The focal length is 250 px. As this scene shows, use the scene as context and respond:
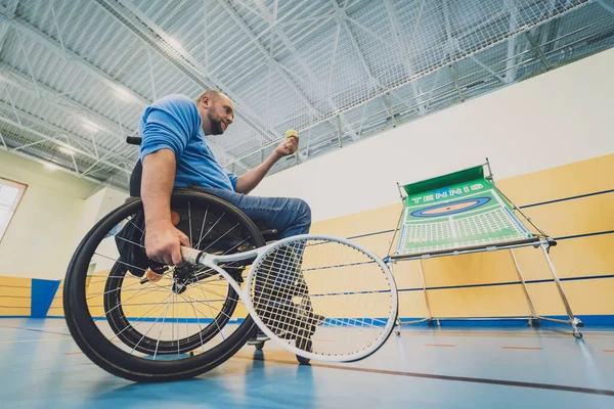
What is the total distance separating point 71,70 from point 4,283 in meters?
6.63

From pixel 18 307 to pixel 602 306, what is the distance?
12.0 meters

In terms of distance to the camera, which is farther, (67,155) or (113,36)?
(67,155)

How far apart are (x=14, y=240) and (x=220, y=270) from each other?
36.1 feet

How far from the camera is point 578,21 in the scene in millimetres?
4707

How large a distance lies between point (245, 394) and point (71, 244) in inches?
434

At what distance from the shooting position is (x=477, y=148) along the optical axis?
8.41 feet

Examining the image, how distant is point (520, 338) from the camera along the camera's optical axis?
1.38 metres

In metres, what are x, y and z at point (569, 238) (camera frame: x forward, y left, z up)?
(1.96, -2.08, -0.27)

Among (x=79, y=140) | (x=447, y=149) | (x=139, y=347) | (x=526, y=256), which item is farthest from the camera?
(x=79, y=140)

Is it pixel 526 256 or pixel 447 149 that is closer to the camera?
pixel 526 256

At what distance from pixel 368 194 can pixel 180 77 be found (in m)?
4.78

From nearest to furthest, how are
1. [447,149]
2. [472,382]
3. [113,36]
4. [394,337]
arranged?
[472,382]
[394,337]
[447,149]
[113,36]

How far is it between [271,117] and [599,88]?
5054 mm

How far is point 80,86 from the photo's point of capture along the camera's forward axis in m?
5.46

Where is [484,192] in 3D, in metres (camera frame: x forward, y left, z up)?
(2.09, -1.50, 0.10)

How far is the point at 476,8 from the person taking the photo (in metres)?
4.01

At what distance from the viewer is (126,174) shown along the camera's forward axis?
8.83m

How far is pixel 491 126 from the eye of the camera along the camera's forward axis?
254cm

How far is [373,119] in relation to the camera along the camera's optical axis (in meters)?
6.54

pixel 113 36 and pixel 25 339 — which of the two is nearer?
pixel 25 339

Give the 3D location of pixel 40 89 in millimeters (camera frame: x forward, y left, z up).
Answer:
(5031, 5415, 2338)

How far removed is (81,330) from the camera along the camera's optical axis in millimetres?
685
